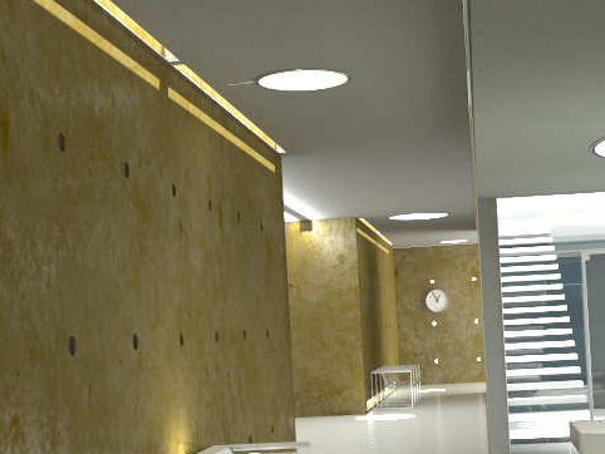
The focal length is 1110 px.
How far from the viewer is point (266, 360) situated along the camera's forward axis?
10318mm

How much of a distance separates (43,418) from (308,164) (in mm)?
7683

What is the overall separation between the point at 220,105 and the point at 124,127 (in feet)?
8.20

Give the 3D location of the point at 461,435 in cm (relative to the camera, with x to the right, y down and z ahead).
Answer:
(203, 267, 1400)

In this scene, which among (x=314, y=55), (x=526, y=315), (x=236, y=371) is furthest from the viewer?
(x=526, y=315)

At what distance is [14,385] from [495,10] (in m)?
2.55

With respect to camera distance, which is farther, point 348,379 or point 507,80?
point 348,379

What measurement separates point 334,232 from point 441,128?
8216 millimetres

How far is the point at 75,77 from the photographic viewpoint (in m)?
5.88

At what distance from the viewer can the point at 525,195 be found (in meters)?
11.1

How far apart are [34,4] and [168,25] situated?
142 cm

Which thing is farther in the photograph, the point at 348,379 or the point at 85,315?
the point at 348,379

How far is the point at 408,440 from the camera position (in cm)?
1378

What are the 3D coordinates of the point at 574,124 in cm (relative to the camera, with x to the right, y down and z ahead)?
(176, -66, 717)

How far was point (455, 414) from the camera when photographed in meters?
17.3

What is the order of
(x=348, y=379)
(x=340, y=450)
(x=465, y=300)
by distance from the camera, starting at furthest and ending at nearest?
(x=465, y=300), (x=348, y=379), (x=340, y=450)

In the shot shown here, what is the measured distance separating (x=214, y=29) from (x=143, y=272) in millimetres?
1523

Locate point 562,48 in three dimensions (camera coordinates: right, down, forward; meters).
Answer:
(1.20, -0.82, 5.13)

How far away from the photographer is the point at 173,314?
7348 millimetres

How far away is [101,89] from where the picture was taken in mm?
6259

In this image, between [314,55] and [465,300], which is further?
[465,300]

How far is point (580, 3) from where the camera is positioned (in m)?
4.41

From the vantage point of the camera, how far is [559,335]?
1100 cm
